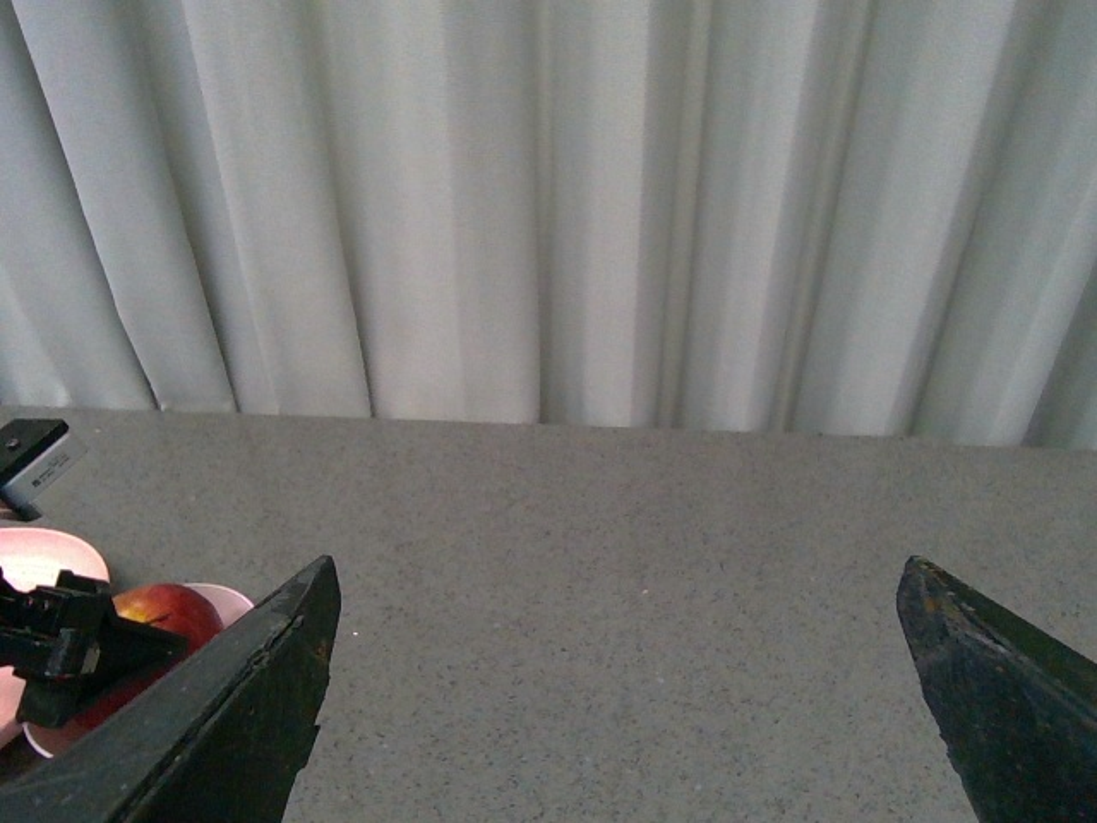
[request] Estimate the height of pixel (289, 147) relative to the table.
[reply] Its height is 26.9 cm.
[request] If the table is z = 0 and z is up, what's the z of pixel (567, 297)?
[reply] It's 12.6 cm up.
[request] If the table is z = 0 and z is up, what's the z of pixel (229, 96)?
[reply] It's 30.9 cm up.
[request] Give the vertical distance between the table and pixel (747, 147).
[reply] Its height is 26.4 cm.
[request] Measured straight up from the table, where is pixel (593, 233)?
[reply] It's 19.3 cm up.
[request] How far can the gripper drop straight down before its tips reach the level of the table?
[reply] The drop is 28.8 cm.
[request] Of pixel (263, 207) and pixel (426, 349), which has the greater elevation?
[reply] It's pixel (263, 207).
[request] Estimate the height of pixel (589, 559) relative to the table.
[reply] Its height is 0.0 cm.
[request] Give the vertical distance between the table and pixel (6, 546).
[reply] It's 1.8 cm up.
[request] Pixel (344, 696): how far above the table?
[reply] It's 0.0 cm up.
